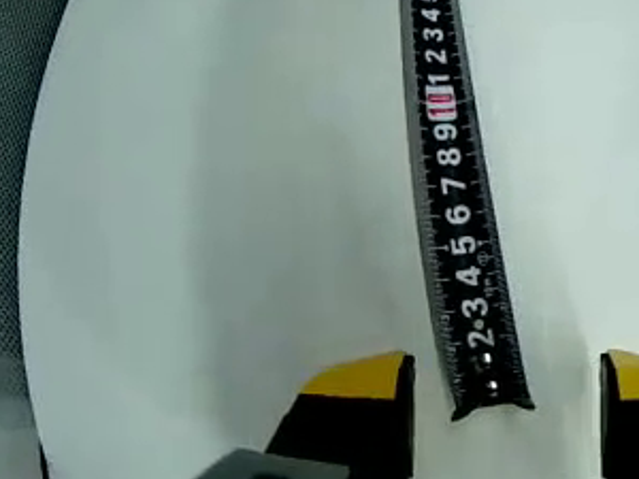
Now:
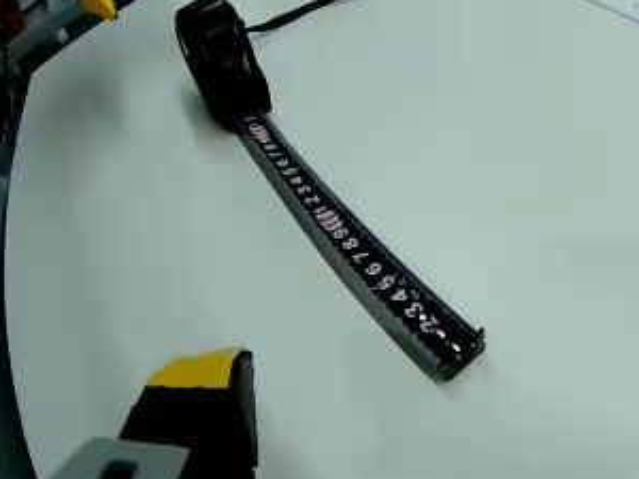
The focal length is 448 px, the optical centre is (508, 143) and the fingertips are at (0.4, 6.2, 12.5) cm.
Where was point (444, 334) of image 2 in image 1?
[491, 362]
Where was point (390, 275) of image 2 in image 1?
[474, 238]
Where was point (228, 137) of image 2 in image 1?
out of view
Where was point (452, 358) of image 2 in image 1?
[481, 395]
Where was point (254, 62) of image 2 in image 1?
out of view
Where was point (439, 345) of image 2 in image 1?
[474, 377]
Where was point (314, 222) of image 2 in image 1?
[418, 96]
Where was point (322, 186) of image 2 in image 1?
[459, 40]
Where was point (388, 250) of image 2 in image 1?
[490, 194]
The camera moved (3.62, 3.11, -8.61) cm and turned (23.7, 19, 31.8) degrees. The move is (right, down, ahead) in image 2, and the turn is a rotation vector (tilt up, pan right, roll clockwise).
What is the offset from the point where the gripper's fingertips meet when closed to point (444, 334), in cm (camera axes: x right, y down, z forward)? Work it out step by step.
Same point in image 1: (491, 362)
Lens distortion: large, but it mostly cancels out here
Without the rotation = (491, 362) rotated by (-23.7, -19, -31.8) degrees = (543, 683)
Shift in y = 683 - 334 = 349 px
Pixels from centre = 683 - 143 = 540 px
Depth = (focal length × move down - pixels from centre × move ahead) / shift = (448 × 3.11 - 540 × (-8.61)) / 349 = (1393.28 - (-4649.4)) / 349 = 6042.68 / 349 = 17.3 cm
Right of the camera ≈ -2.6 cm
Down from the camera ≈ 7.9 cm
Offset = (right, down, depth) - fingertips = (-2.6, 7.9, 17.3) - (0.4, 6.2, 12.5) = (-3.0, 1.7, 4.8) cm
Between the fingers? no
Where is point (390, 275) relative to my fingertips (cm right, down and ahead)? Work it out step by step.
Same point in image 1: (474, 238)
Lens distortion: small
Without the rotation = (474, 238) rotated by (-23.7, -19, -31.8) degrees = (432, 524)
Shift in y = 524 - 275 = 249 px
Pixels from centre = 524 - 143 = 381 px
Depth = (focal length × move down - pixels from centre × move ahead) / shift = (448 × 3.11 - 381 × (-8.61)) / 249 = (1393.28 - (-3280.41)) / 249 = 4673.69 / 249 = 18.8 cm
Right of the camera ≈ -5.2 cm
Down from the camera ≈ 5.9 cm
Offset = (right, down, depth) - fingertips = (-5.2, 5.9, 18.8) - (0.4, 6.2, 12.5) = (-5.6, -0.3, 6.3) cm
Between the fingers? no
